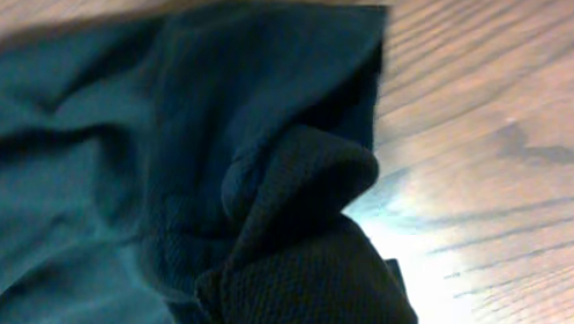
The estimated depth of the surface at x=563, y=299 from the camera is 23 cm.
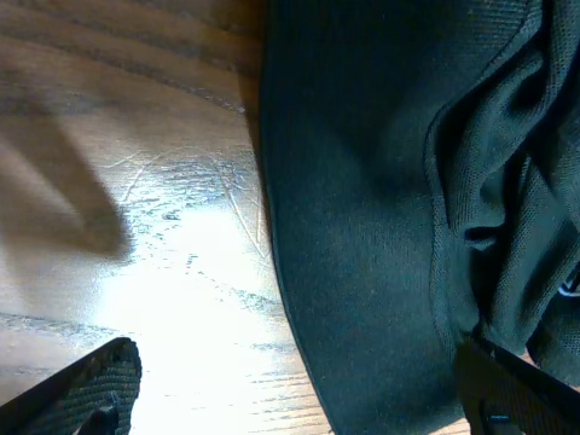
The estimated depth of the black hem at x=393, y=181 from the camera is 12 cm.
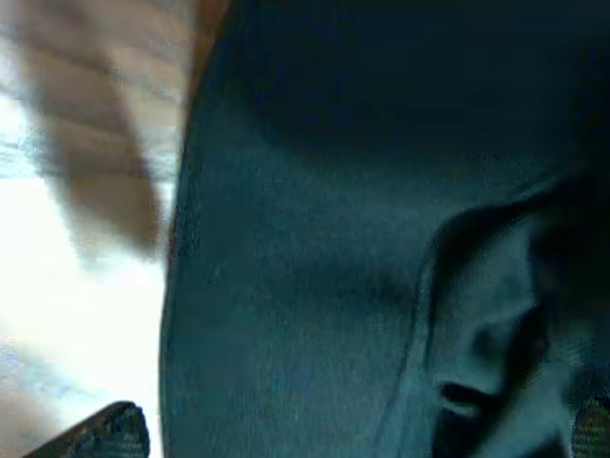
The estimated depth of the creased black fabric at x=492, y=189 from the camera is 12 cm.
